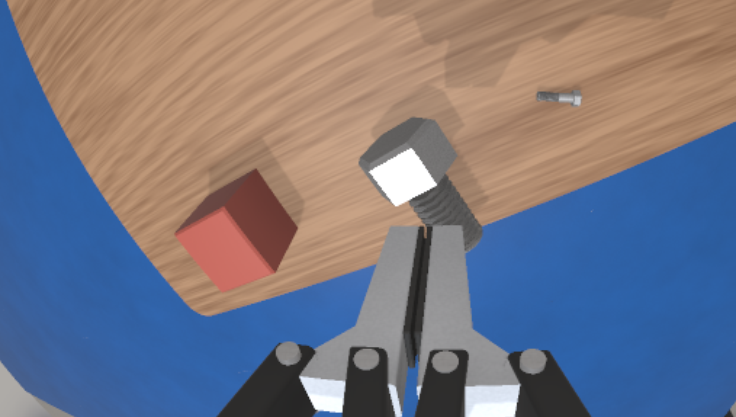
The actual distance between the bolt at pixel (417, 170) and the block at pixel (238, 233) is close to eight centimetres.
The scene depth at the spot at pixel (227, 330) is twenty-seven centimetres.
The block at pixel (238, 233) has a depth from the camera of seventeen centimetres.
In the comparison between the spot at pixel (463, 192) and the bolt at pixel (417, 170), the closer to the camera is the bolt at pixel (417, 170).
Relative to the camera, the spot at pixel (356, 3) sits at a depth of fourteen centimetres.
The spot at pixel (289, 297) has a depth from the camera of twenty-four centimetres.
Looking through the camera, the spot at pixel (253, 143) is about nineteen centimetres away.
The scene depth at the spot at pixel (504, 284) is twenty-one centimetres.
